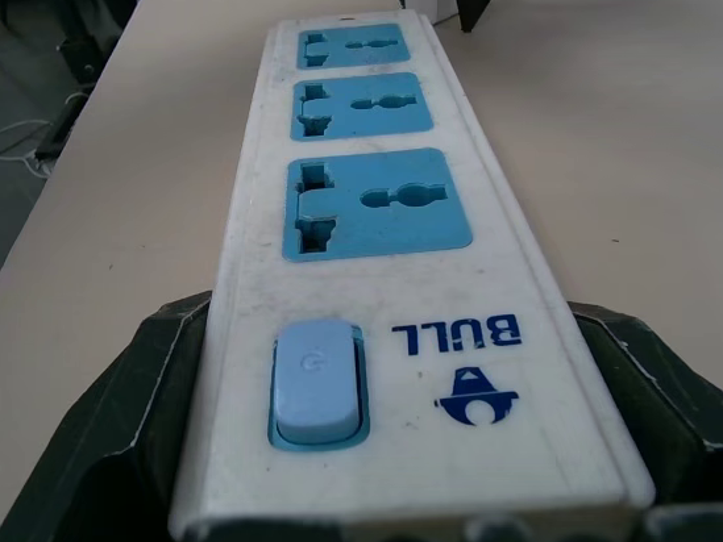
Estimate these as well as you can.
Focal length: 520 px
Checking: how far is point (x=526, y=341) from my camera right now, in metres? ~0.071 metres
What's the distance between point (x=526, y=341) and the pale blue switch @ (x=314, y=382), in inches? ~1.1 inches
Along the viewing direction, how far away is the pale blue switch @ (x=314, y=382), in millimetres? ~65 millimetres
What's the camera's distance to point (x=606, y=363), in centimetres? ~7.3 centimetres
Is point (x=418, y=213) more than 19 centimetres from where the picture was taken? Nope
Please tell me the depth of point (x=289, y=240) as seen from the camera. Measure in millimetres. ~88 millimetres
